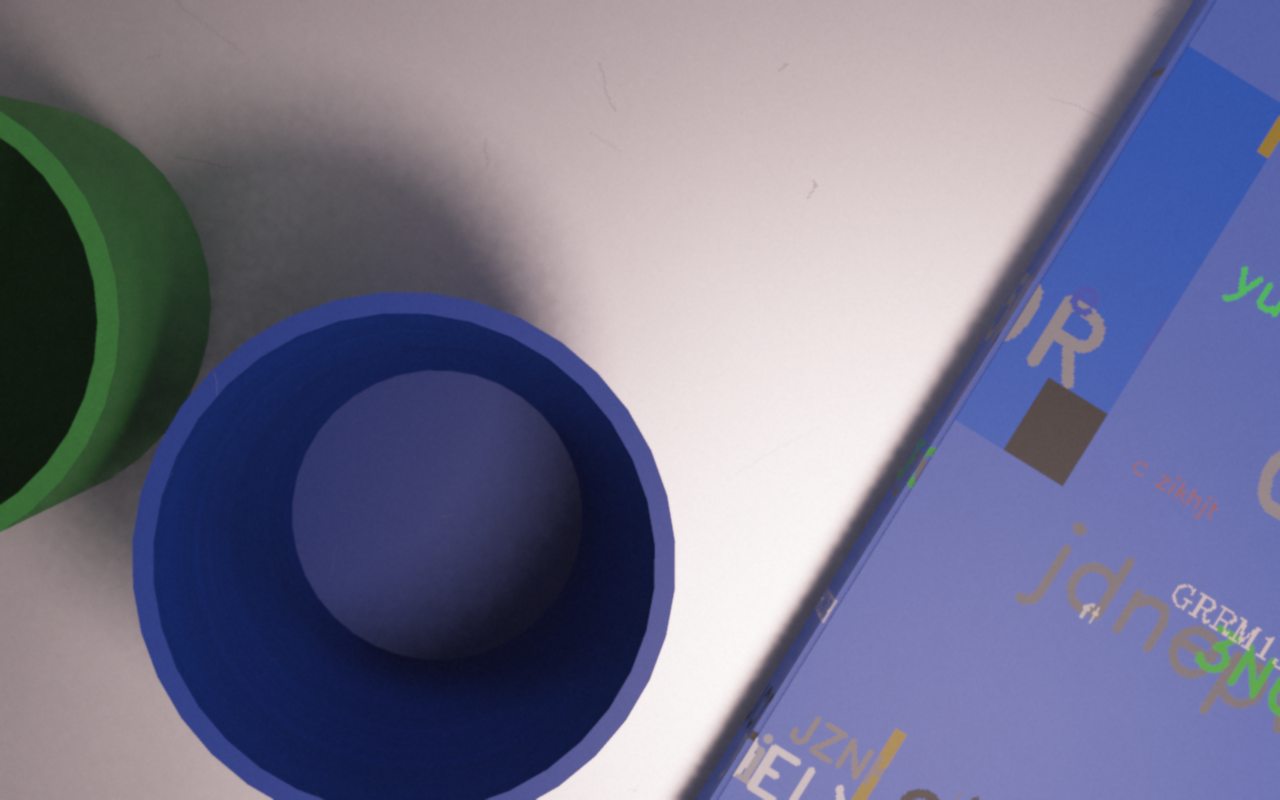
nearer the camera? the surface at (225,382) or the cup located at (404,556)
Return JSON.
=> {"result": "surface at (225,382)"}
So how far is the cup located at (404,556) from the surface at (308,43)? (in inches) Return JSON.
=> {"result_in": 3.4}
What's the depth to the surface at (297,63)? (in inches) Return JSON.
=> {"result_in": 22.5}
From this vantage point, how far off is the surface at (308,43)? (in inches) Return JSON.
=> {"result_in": 22.5}
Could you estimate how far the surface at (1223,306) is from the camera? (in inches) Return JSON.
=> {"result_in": 21.8}
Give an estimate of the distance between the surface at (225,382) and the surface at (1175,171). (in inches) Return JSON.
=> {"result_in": 6.4}
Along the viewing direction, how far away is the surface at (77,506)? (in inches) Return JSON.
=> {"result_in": 22.7}
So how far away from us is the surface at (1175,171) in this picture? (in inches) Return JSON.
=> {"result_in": 21.8}
